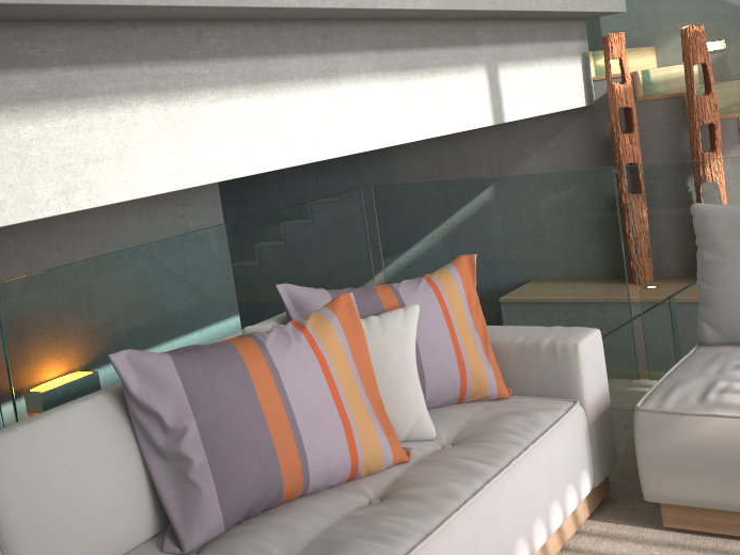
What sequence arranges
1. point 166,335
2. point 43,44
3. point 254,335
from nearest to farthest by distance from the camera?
point 254,335 < point 43,44 < point 166,335

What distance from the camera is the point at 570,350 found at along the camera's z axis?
117 inches

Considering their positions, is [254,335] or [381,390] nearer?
[254,335]

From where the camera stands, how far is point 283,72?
3658mm

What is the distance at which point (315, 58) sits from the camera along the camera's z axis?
12.5ft

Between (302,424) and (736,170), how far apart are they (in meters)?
2.29

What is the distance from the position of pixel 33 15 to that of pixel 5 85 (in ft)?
0.72

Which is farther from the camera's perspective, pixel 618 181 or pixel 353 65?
pixel 618 181

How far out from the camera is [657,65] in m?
5.98

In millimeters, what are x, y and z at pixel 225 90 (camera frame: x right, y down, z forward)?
(-523, -679, 3406)

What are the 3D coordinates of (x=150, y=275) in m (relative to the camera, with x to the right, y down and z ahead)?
(-0.86, -0.01, 3.79)

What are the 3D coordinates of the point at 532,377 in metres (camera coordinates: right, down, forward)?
(0.52, 0.32, 3.07)

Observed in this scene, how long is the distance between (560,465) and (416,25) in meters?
2.42

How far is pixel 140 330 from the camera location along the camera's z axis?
12.3ft

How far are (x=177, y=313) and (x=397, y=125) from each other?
4.22 feet

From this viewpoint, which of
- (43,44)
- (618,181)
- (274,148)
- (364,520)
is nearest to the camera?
(364,520)

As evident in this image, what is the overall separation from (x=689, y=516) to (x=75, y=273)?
7.36 ft

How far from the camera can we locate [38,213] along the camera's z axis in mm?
2802

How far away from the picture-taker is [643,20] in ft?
19.6

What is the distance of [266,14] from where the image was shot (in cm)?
336

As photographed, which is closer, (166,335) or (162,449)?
(162,449)

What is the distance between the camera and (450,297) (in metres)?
3.07

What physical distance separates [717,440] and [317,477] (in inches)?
44.7
